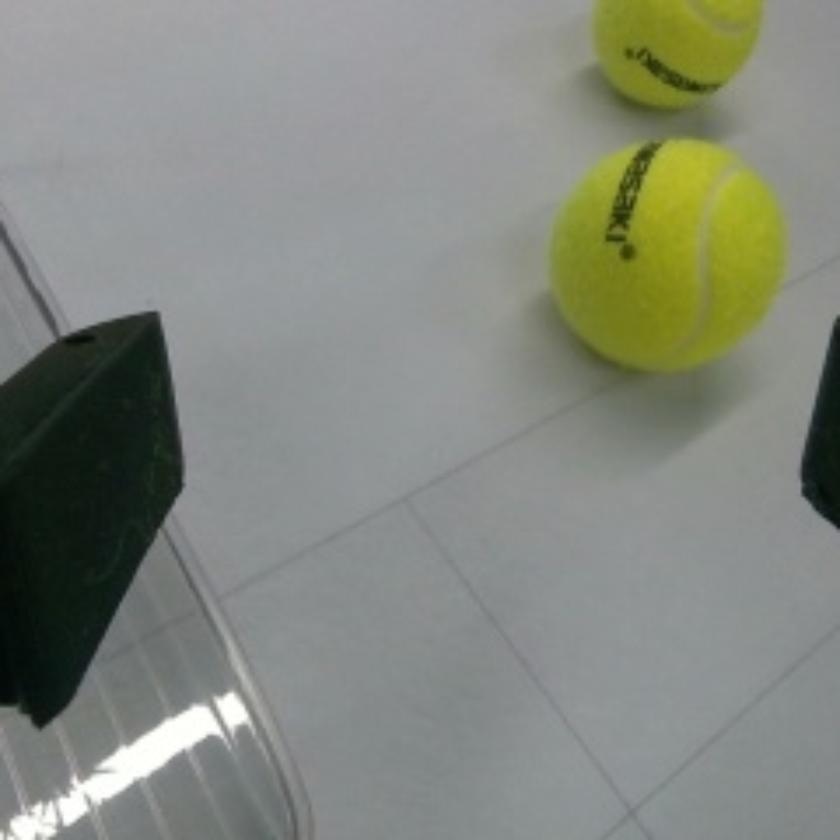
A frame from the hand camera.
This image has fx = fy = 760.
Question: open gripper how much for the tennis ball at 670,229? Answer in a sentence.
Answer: The real-world width of the tennis ball at 670,229 is close to 0.062 m.

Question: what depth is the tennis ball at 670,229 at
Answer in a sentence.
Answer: Along the camera's viewing axis, the tennis ball at 670,229 is 0.194 m out.

